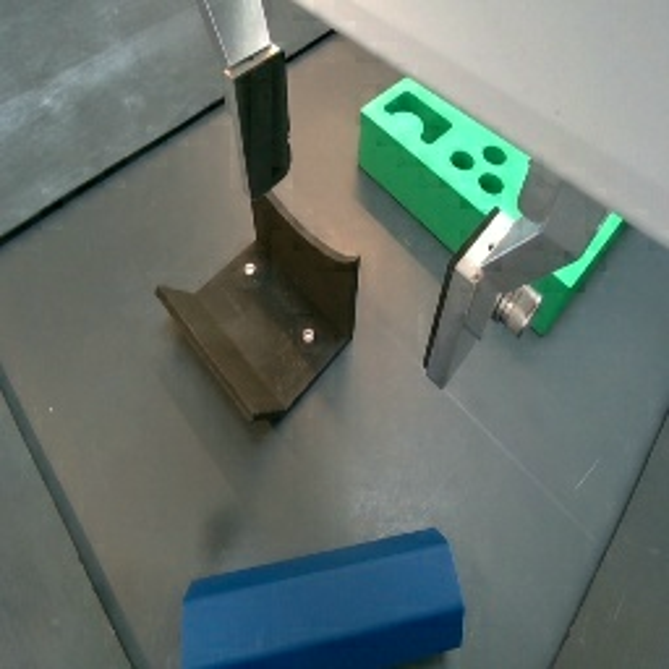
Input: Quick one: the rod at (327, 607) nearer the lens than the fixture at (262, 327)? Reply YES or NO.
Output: YES
